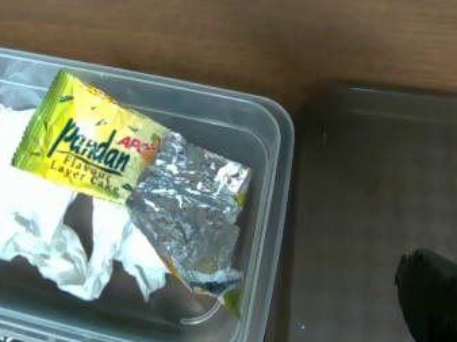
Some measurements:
How far left or right of the fingertips is the small yellow-green snack packet? Answer: left: 5.5 centimetres
How far is the small yellow-green snack packet from where the picture was taken? Answer: around 24.1 centimetres
